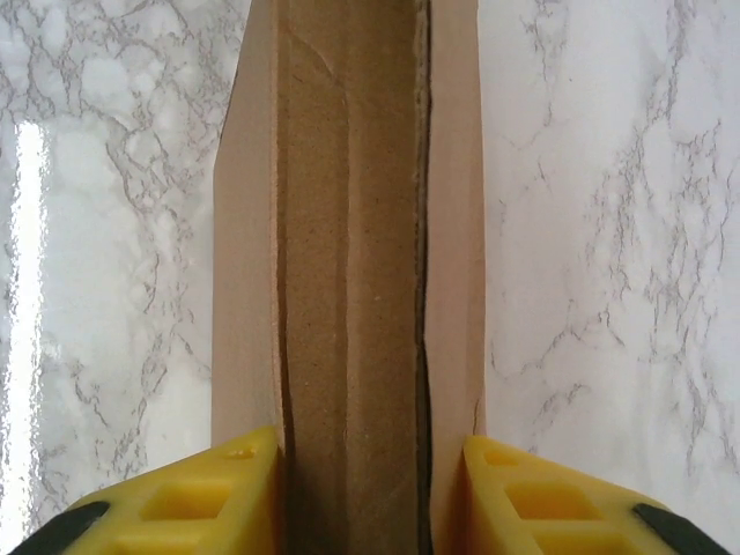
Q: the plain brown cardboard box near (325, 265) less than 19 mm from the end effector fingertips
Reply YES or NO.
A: NO
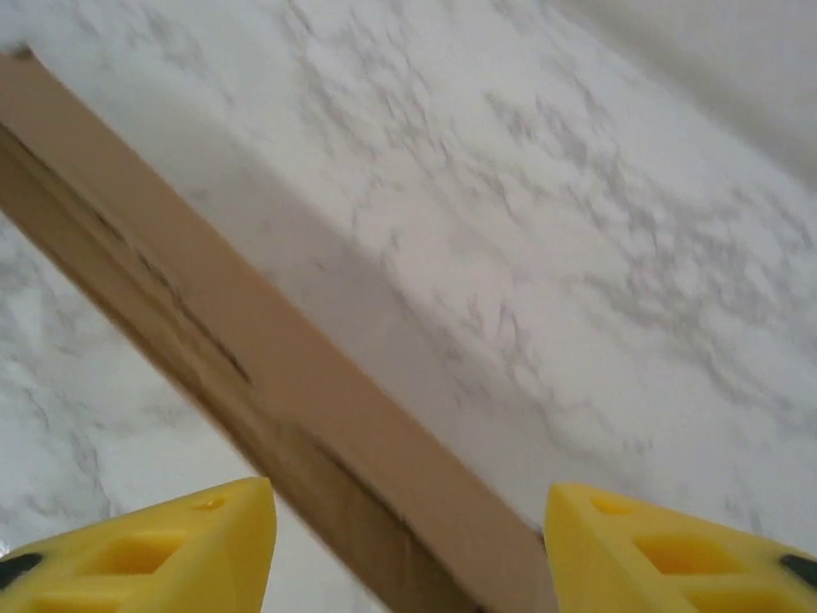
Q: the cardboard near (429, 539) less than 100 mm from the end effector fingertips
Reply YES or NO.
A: YES
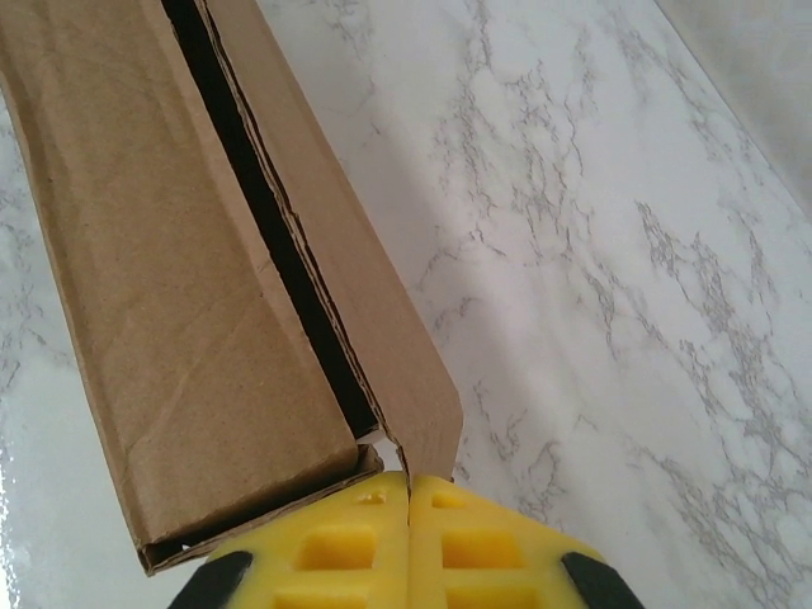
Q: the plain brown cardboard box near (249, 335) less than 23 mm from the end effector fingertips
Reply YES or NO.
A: NO
